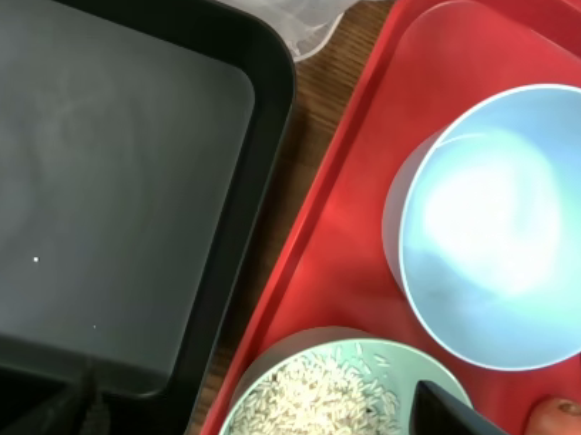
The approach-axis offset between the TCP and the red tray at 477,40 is 17.1 centimeters.
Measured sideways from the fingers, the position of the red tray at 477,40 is 10.6 centimeters right.
